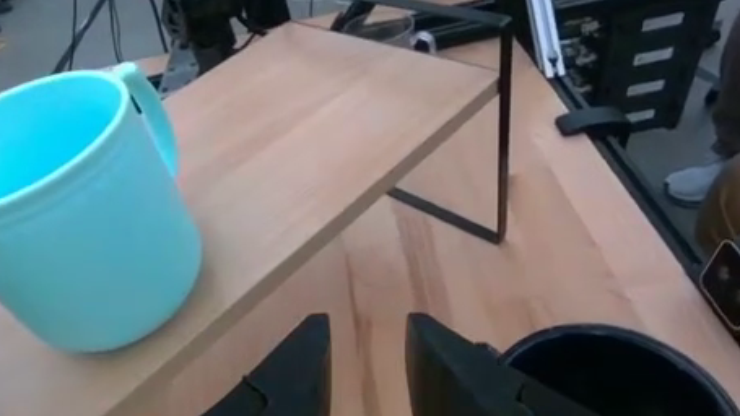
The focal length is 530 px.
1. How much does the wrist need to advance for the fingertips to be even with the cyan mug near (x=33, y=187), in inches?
~2.2 inches.
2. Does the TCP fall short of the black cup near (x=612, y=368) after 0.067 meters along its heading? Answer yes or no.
Yes.
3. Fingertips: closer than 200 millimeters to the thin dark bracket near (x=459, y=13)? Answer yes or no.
No.
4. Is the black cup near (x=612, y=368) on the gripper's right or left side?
Right.
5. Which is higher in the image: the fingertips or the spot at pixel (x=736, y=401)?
The fingertips.
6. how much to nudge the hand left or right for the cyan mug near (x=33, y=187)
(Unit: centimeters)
9.7 centimeters left.
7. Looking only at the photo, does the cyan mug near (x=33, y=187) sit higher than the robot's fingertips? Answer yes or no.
Yes.
